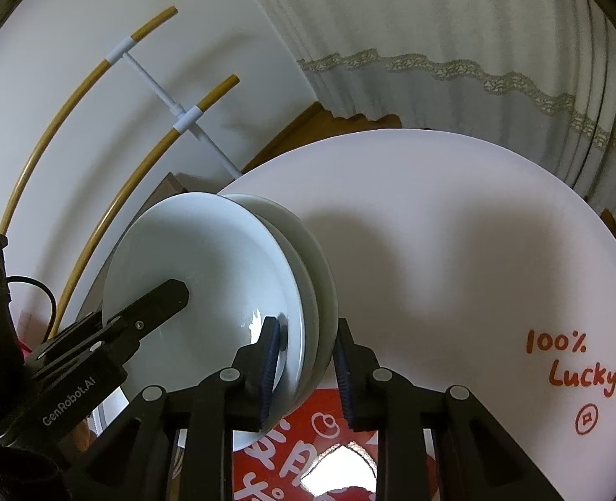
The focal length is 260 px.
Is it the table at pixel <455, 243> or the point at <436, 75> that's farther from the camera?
Between the table at pixel <455, 243> and the point at <436, 75>, the one lying at greater depth is the point at <436, 75>.

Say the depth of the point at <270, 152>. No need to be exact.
Seen from the camera, the point at <270, 152> lies at a depth of 154 centimetres.

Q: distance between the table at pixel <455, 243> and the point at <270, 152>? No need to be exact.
As the crow flies, the table at pixel <455, 243> to the point at <270, 152> is 155 centimetres.

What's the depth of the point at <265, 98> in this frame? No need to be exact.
From the lens, the point at <265, 98> is about 133 centimetres away.

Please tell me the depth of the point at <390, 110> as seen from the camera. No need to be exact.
The point at <390, 110> is at a depth of 110 centimetres.

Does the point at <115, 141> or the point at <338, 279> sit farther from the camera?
Comparing the point at <115, 141> with the point at <338, 279>, the object at greater depth is the point at <115, 141>.

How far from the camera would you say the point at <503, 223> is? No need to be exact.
The range from the camera to the point at <503, 223> is 14 centimetres.

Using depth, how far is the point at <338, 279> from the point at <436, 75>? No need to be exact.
Straight-line distance, the point at <338, 279> to the point at <436, 75>: 99 centimetres.

